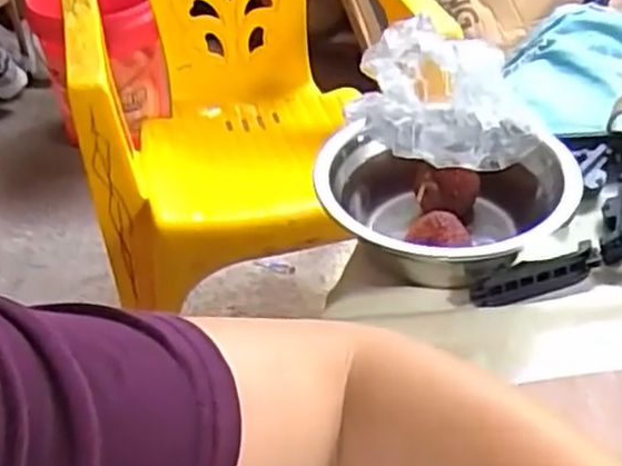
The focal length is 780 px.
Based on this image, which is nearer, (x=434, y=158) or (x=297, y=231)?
(x=434, y=158)

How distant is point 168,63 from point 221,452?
1.317m

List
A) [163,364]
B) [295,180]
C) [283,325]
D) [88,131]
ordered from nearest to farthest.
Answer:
[163,364], [283,325], [88,131], [295,180]

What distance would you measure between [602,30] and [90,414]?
0.531 meters

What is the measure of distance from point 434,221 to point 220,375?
0.179 metres

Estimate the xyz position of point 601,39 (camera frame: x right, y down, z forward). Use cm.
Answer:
(22.6, -15.1, 60.7)

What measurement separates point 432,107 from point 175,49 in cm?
109.7

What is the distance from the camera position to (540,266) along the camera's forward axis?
407 millimetres

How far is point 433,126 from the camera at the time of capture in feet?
1.521

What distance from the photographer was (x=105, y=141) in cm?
108.7

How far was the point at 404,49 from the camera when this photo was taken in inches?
17.56

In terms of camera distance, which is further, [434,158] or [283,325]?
[434,158]

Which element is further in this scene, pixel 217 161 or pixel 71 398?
pixel 217 161

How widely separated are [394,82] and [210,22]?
106.9 centimetres

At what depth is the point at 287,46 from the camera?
58.94 inches

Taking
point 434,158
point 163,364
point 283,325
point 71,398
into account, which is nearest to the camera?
point 71,398

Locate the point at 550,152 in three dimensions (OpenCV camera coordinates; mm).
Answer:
(134, -45, 437)

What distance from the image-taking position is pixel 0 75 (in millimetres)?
2256

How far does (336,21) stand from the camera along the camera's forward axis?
2.650 m

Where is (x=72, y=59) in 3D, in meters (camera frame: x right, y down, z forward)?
(-0.337, -0.246, 1.104)

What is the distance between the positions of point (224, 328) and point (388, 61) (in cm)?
21.4

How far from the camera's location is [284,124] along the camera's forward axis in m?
1.417

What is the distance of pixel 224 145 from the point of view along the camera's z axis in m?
1.439
